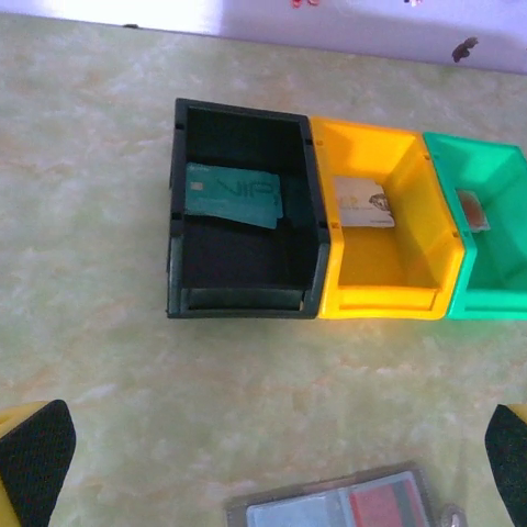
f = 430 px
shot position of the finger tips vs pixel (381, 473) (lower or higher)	higher
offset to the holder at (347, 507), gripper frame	right 4.8 centimetres, then down 22.9 centimetres, then forward 11.4 centimetres
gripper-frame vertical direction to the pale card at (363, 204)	down
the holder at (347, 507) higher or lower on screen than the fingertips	lower
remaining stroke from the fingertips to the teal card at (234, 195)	32.1 centimetres
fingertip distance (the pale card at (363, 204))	37.7 centimetres
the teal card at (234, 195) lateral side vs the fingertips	left
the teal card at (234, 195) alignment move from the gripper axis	left 4.7 centimetres, then down 7.2 centimetres
